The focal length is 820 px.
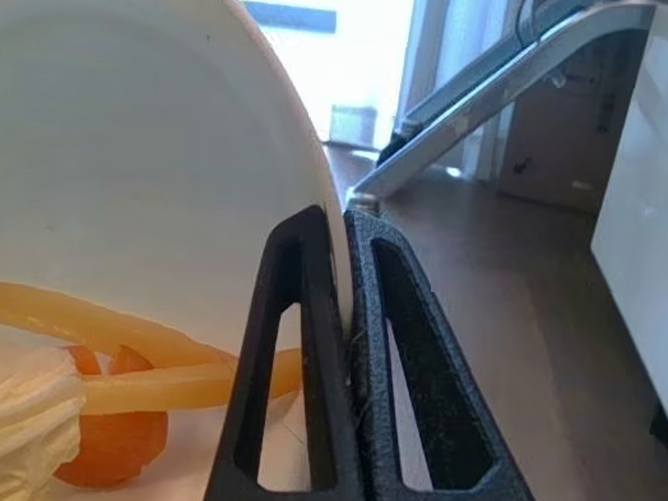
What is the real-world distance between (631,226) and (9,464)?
919 mm

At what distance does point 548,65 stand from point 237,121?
923mm

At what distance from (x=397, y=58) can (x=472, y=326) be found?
2.404 ft

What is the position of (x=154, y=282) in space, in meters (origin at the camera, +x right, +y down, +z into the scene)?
(-0.037, 0.006, 0.165)

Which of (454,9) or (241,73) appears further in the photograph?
(454,9)

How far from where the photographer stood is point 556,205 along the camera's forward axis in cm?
158.7

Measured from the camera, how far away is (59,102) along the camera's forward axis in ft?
0.51

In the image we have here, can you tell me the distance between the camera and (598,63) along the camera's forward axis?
1464mm

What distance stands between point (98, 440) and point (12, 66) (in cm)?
7.3

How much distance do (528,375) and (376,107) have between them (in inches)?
33.32

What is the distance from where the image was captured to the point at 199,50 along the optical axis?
0.462 ft

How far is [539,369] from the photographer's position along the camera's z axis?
1.02 meters

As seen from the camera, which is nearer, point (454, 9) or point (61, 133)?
point (61, 133)

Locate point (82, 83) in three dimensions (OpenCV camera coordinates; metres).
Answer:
(-0.048, -0.032, 0.153)

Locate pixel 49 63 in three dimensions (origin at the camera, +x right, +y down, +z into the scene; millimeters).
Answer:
(-54, -36, 151)

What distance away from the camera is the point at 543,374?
3.329 feet

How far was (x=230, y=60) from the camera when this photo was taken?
0.14 meters

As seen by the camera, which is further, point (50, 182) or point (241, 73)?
point (50, 182)

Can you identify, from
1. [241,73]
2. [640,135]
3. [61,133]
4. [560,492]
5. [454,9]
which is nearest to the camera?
[241,73]

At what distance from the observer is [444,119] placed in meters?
1.06

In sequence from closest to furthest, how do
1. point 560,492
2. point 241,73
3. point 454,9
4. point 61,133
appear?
point 241,73
point 61,133
point 560,492
point 454,9

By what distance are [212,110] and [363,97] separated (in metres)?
1.59

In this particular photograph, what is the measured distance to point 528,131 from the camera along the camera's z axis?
155.2 cm
